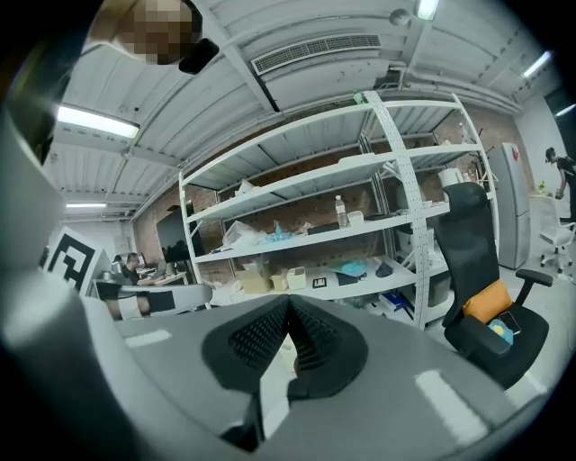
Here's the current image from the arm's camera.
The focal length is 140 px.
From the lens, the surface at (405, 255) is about 40.8 in away.
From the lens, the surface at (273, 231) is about 64.1 in away.
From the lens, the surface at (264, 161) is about 51.8 in away.
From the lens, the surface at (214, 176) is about 52.0 in away.
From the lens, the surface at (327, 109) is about 51.1 in away.
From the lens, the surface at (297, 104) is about 50.0 in away.
